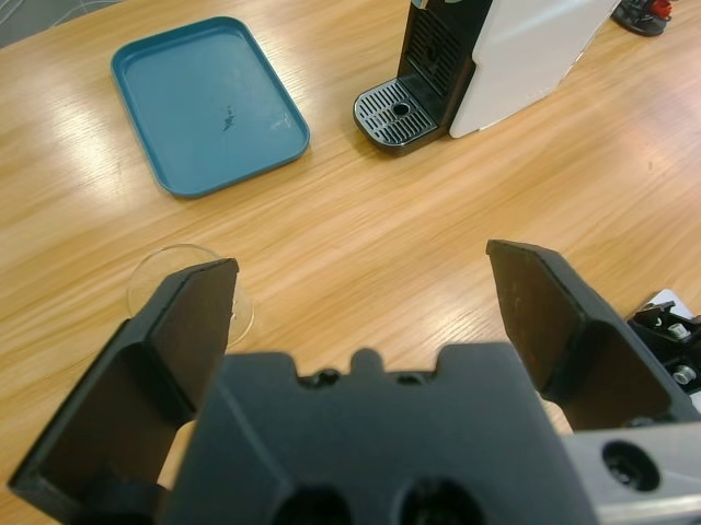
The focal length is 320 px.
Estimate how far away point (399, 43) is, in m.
0.440
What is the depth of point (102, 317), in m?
0.301
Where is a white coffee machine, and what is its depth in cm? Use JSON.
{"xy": [480, 59], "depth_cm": 28.7}
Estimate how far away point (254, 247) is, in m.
0.335
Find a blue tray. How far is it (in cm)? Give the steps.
Position in the image: (217, 120)
Edge pixels: (137, 131), (276, 75)
Span in the image = √((276 − 137)² + (131 − 75)²) = 150 px
Actual span ≈ 17.3 cm
Distance from the camera = focal length × actual span / span in the image = 320 × 17.3 / 150 = 36.9 cm
